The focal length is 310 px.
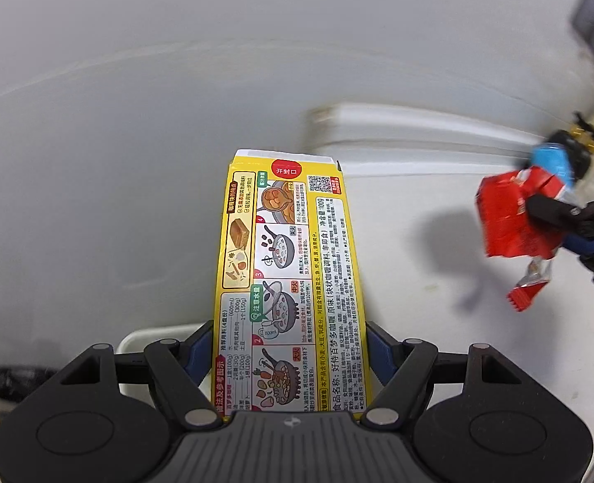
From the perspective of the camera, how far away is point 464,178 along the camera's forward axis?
1.083ft

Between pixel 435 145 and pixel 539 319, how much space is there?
0.740 feet

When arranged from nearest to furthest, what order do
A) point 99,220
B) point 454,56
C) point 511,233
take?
point 511,233, point 454,56, point 99,220

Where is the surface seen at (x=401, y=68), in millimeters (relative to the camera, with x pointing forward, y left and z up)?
(223, -91, 151)

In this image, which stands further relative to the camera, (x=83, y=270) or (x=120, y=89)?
(x=83, y=270)

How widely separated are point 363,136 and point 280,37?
125 millimetres

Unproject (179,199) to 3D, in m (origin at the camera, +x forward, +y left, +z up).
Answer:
(0.281, 0.115, 0.041)

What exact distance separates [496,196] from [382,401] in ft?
0.474

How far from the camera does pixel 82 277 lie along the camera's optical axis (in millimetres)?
330

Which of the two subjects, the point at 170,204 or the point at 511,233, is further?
the point at 170,204

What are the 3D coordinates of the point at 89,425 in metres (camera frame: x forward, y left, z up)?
(0.045, 0.045, -0.040)

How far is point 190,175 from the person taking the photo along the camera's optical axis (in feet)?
0.857

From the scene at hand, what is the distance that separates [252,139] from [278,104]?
40mm

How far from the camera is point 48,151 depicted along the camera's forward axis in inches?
6.94

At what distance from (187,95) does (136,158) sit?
0.072 metres

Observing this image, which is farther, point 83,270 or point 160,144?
point 83,270

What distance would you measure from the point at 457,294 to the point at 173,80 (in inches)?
11.02

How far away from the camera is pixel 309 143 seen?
0.857 feet

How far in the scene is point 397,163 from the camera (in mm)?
303

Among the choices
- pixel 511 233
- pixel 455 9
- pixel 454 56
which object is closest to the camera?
pixel 511 233

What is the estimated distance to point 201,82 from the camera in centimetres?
18.8

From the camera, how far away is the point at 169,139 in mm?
221

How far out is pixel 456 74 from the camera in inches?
9.34
